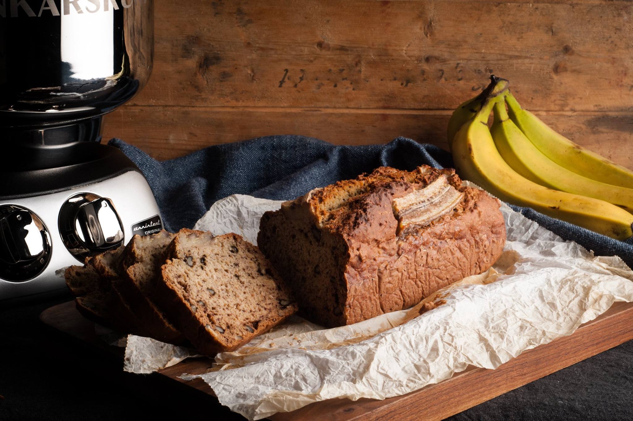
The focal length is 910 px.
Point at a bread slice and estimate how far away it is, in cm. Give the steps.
Position in the image: (221, 291)
Edge pixels: (166, 255), (277, 324)
Apparent size = √((277 - 166)² + (324 - 255)²) = 131 px
Real size ≈ 9.9 cm
Depth = focal length · real size / apparent size = 910 · 9.9 / 131 = 68.8 cm
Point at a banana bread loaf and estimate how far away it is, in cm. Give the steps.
Position in the image: (381, 242)
Edge pixels: (273, 263), (503, 217)
Apparent size = √((503 - 273)² + (263 - 217)²) = 235 px
Real size ≈ 19.2 cm
Depth = focal length · real size / apparent size = 910 · 19.2 / 235 = 74.3 cm
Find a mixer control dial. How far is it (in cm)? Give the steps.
Position in the image: (90, 225)
Edge pixels: (66, 200), (111, 248)
Apparent size = √((111 - 66)² + (248 - 200)²) = 66 px
Real size ≈ 5.2 cm
Depth = focal length · real size / apparent size = 910 · 5.2 / 66 = 71.7 cm
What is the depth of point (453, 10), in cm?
107.6
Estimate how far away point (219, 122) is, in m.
1.074
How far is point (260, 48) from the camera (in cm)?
105.3
